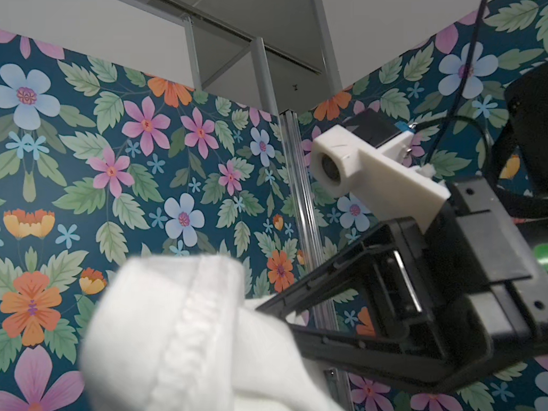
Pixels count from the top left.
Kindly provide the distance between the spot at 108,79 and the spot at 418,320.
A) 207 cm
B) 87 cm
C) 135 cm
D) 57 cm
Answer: D) 57 cm
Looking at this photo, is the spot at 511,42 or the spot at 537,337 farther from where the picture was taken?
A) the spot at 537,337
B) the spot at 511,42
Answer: B) the spot at 511,42
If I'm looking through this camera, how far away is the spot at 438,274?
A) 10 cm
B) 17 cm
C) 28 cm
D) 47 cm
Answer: B) 17 cm
